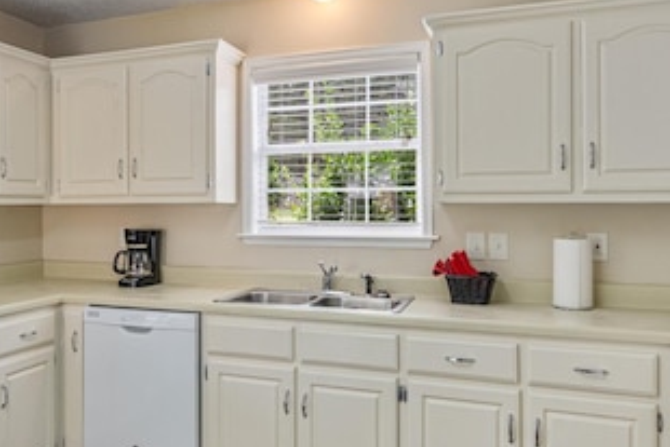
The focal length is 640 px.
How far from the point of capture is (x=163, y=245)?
3633mm

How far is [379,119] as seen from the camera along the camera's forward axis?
3409mm

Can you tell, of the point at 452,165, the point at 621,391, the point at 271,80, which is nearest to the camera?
the point at 621,391

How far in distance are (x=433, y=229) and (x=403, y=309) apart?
1.83 ft

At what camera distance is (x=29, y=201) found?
3.31 metres

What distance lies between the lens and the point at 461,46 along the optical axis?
9.60ft

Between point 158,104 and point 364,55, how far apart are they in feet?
3.58

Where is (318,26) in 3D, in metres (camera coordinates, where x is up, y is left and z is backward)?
(1.04, 0.10, -3.40)

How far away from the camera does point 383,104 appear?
11.1 feet

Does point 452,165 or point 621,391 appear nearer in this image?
point 621,391

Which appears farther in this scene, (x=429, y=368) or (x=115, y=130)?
(x=115, y=130)

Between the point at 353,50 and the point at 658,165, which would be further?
the point at 353,50

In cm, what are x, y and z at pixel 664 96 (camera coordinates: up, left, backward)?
(50, -125, -274)

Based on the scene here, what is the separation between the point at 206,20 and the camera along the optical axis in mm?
3540

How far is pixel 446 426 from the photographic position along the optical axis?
8.70 ft

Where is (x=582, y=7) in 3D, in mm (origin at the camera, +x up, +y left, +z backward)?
(882, -975, -2784)

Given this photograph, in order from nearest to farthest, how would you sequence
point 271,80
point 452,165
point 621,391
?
point 621,391 → point 452,165 → point 271,80

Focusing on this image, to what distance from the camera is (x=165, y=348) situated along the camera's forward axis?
2.91m

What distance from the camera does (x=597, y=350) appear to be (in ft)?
8.28

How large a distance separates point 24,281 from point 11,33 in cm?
150

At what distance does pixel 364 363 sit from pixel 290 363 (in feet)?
1.03

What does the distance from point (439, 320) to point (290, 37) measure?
67.5 inches

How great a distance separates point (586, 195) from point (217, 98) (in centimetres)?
173
